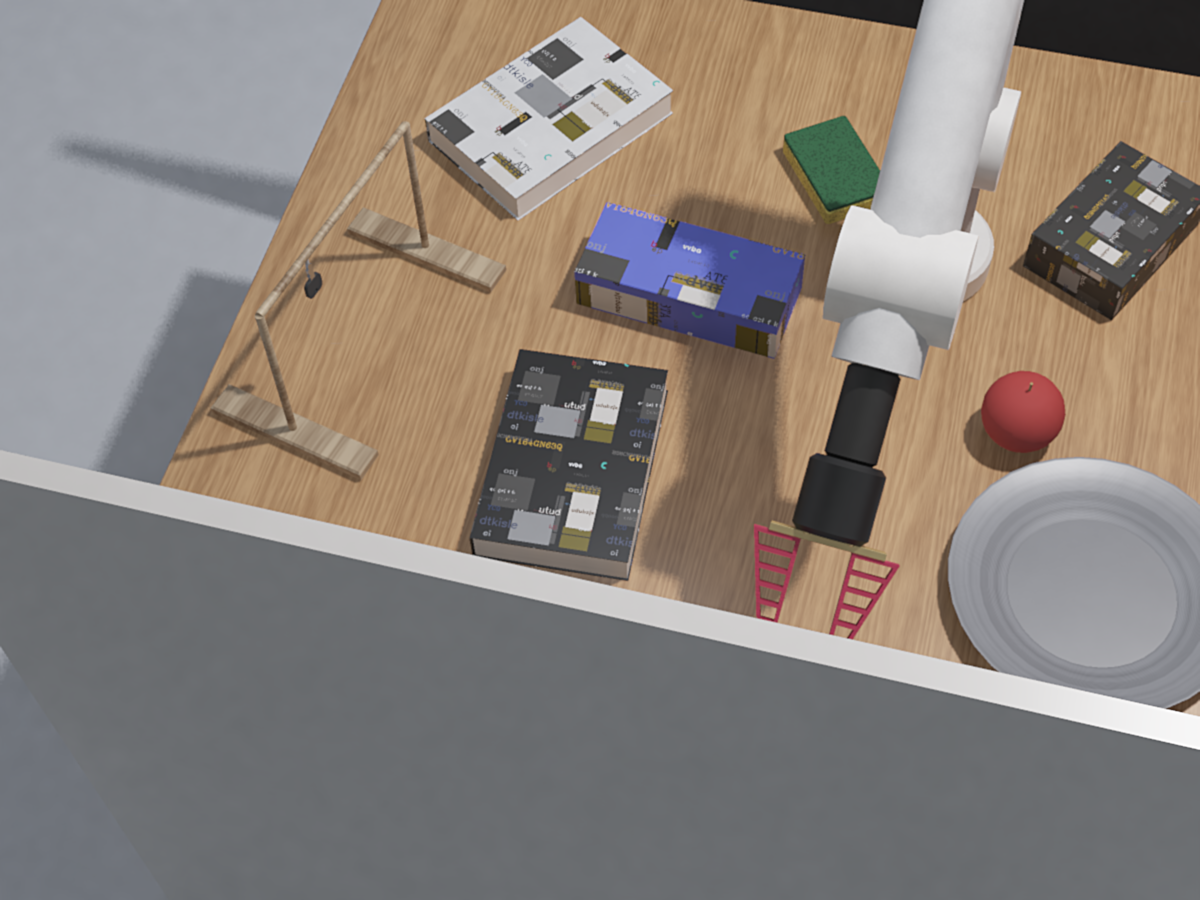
(1) Checking: how far is the key at pixel (312,282) from my camera right now (m)? Roughly is fine.
Solution: approximately 1.6 m
(2) distance from camera to point (770,491) (m)? Roughly is fine.
Solution: approximately 1.6 m
(3) How much is the distance from the key at pixel (312,282) to the book at pixel (571,465) (m)? Roughly is fine.
Solution: approximately 0.3 m
(4) How far away from the viewer does point (1198,547) sit (m)? Roughly is fine.
Solution: approximately 1.6 m
(5) Tell me whether the box at pixel (1114,230) is closer to the camera than point (928,78).
Solution: no
